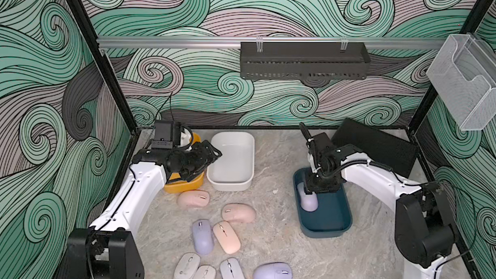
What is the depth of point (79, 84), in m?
0.923
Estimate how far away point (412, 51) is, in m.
1.019
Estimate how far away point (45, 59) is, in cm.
77.3
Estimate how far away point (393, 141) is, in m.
1.129
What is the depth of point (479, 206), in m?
0.914
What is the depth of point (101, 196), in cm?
104.6
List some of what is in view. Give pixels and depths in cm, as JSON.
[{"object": "purple slim mouse", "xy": [203, 237], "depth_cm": 90.6}, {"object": "white mouse", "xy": [188, 263], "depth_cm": 85.3}, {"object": "peach flat mouse", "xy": [223, 232], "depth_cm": 91.6}, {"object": "pale lilac white mouse", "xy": [232, 273], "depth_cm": 83.3}, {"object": "black briefcase", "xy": [394, 151], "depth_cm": 109.1}, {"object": "pink rounded mouse", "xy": [237, 213], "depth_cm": 95.3}]
